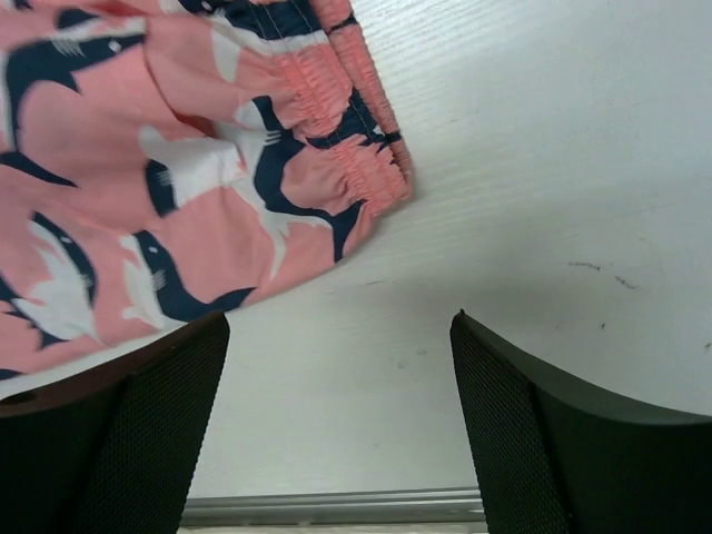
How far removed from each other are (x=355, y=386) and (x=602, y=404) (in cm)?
21.9

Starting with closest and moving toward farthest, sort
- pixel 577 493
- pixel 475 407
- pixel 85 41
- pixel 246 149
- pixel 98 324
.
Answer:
pixel 577 493, pixel 475 407, pixel 85 41, pixel 246 149, pixel 98 324

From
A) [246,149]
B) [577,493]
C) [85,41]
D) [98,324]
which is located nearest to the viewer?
[577,493]

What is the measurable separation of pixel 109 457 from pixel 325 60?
7.29 inches

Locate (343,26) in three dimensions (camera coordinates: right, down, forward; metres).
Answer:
(-0.008, -0.120, 0.208)

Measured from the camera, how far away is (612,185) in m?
0.209

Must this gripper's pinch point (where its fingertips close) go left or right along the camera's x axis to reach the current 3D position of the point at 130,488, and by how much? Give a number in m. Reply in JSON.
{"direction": "left", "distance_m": 0.040}

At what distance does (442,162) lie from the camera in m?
0.223

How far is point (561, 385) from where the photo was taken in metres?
0.087

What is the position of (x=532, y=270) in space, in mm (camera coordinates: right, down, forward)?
(92, -3, 232)

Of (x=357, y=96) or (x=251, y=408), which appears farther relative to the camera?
(x=251, y=408)

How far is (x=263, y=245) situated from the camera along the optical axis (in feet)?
0.854

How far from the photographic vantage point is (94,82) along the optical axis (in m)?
0.195

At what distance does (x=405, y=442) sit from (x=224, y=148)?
21.8 cm

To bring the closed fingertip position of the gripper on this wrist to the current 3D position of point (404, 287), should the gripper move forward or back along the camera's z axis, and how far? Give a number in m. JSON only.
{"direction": "forward", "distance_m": 0.103}

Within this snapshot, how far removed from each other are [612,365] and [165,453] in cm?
23.2

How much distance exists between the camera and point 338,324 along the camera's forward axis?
270mm

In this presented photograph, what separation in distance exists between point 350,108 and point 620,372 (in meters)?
0.203

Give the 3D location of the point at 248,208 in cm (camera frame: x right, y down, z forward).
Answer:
(-6.5, -3.9, 25.5)

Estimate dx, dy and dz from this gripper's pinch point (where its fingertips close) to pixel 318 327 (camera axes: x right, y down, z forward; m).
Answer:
(-0.020, 0.016, 0.125)

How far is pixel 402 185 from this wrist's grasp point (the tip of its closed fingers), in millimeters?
92

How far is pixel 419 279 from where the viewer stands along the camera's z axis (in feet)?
0.815

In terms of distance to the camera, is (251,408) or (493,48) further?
(251,408)

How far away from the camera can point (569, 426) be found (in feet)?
0.229

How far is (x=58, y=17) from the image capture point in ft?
0.642

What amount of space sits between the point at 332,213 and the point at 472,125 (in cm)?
8.4

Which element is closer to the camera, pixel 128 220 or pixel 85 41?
pixel 85 41
